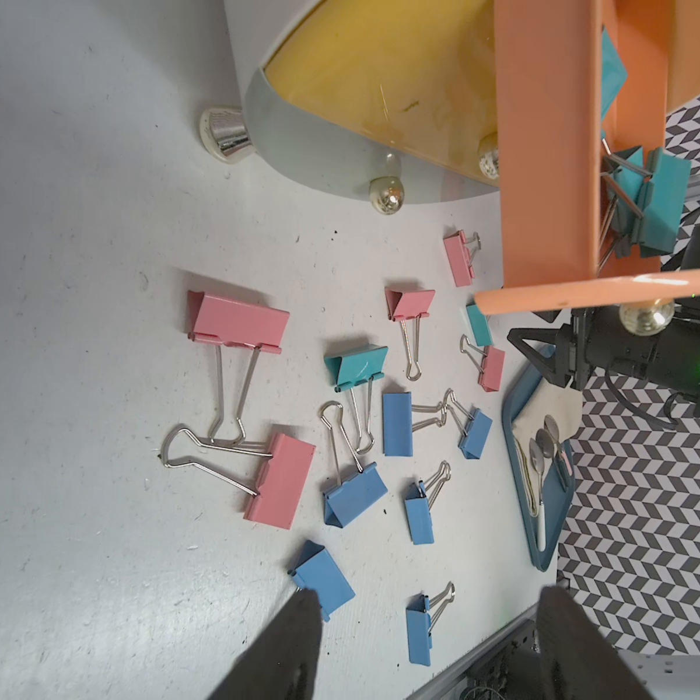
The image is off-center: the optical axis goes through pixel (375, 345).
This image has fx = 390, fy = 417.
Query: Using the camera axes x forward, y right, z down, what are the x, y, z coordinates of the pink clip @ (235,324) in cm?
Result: (22.6, -9.9, -2.5)
